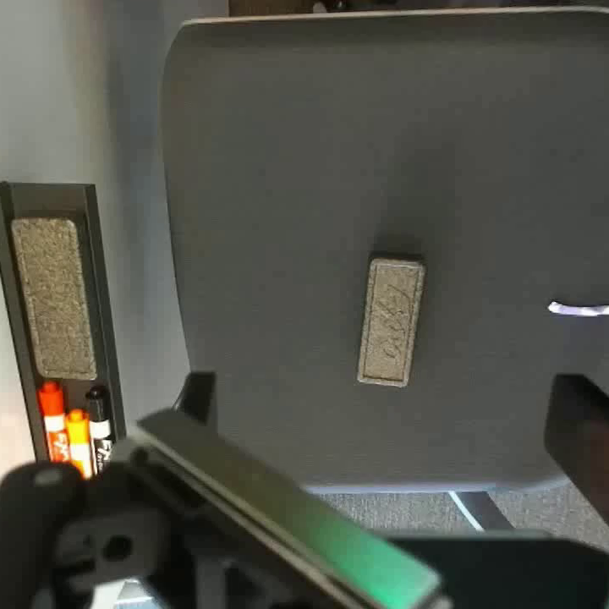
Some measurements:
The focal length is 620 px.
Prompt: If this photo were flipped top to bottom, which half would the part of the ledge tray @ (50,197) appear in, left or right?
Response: Left.

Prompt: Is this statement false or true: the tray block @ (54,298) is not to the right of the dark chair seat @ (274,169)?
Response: True.

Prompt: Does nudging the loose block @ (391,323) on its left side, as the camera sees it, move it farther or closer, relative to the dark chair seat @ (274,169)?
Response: Farther.

